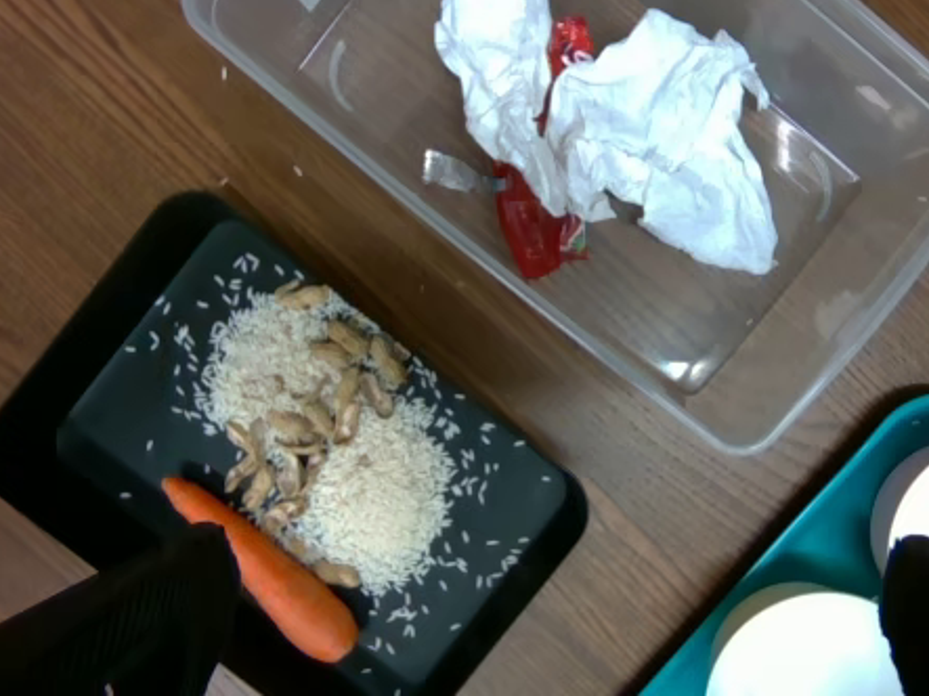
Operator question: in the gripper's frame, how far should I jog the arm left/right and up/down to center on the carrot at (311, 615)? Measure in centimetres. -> Left: 13.2cm, then down: 22.5cm
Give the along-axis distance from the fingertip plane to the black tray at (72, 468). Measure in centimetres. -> ~22.7cm
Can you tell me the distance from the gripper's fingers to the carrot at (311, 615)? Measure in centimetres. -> ~31.8cm
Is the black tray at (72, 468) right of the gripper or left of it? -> Left
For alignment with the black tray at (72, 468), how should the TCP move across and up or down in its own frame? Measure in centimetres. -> Left: 27.0cm, then down: 16.5cm
